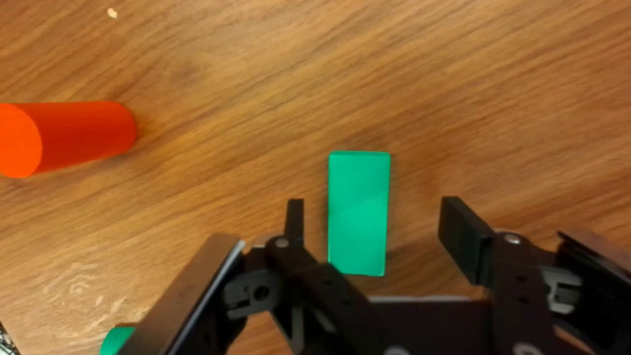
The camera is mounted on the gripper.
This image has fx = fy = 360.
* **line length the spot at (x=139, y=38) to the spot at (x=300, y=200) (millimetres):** 122
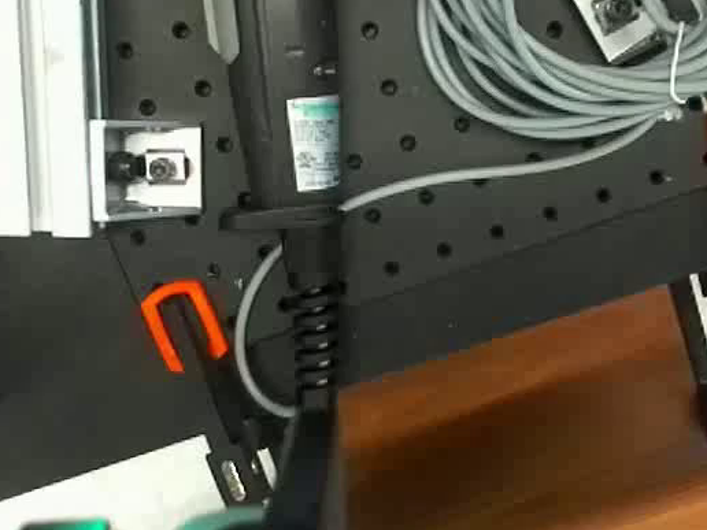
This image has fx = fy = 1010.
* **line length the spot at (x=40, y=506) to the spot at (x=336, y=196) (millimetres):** 1044
